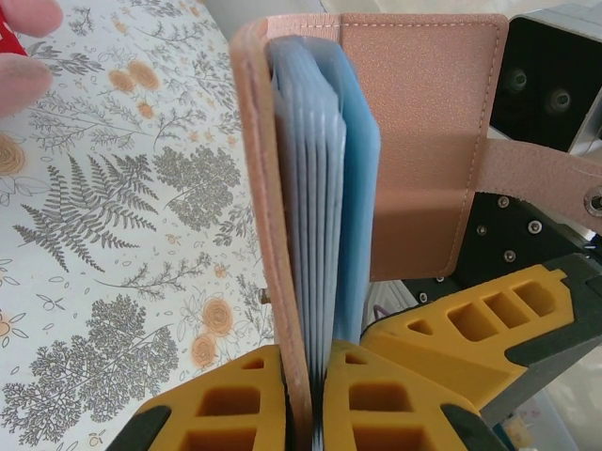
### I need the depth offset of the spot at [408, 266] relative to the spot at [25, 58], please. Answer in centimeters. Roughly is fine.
Around -8 centimeters.

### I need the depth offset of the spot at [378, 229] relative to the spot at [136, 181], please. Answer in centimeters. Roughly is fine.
Around -22 centimeters.

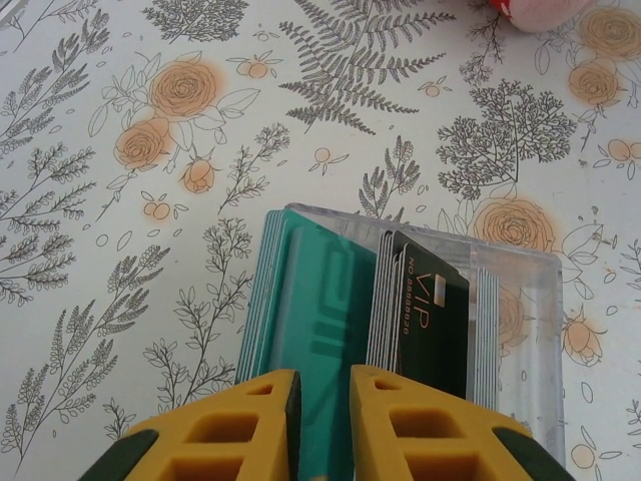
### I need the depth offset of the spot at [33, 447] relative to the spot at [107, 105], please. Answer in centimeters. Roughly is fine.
Around -5 centimeters.

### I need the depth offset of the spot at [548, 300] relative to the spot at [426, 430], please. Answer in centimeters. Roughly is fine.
Around 11 centimeters.

